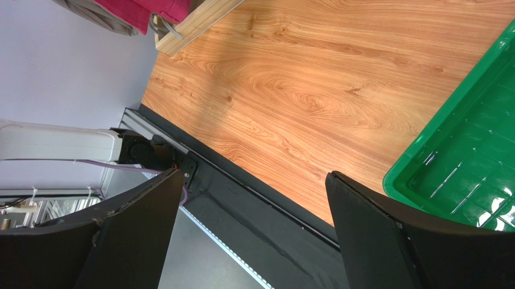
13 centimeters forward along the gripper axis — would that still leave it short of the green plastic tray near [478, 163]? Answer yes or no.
no
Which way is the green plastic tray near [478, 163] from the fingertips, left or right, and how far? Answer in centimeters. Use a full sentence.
For the fingers to line up with the green plastic tray near [478, 163], the hand should shift 26.5 centimeters to the right.
